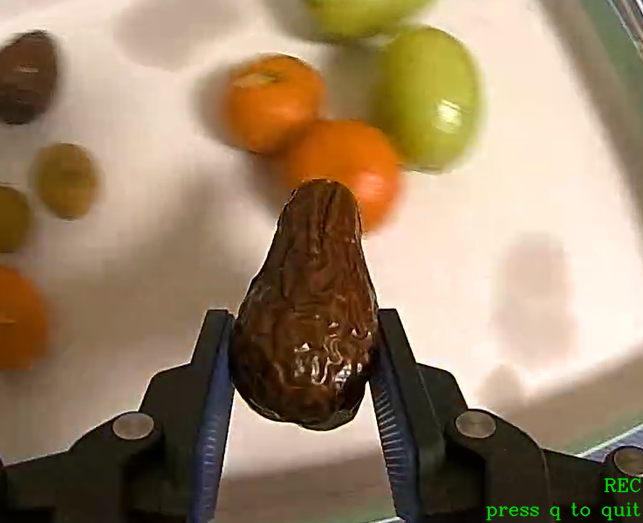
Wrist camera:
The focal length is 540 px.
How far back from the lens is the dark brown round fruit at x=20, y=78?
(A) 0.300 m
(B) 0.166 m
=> B
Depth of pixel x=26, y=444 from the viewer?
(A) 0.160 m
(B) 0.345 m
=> A
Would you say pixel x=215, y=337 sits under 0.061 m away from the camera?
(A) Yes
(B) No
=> B
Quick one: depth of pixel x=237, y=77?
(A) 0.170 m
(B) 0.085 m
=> A
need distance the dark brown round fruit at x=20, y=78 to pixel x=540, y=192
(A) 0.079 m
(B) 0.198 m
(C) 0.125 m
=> B
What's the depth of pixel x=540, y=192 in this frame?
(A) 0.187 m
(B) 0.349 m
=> A
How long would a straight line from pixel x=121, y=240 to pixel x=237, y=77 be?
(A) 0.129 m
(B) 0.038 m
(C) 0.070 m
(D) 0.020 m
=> C
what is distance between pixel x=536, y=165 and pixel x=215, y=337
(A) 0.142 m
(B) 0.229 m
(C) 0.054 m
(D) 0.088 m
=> A
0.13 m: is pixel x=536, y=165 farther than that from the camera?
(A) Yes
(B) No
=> A
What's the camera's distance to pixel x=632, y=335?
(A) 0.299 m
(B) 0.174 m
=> B
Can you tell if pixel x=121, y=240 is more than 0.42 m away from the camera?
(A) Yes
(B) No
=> B
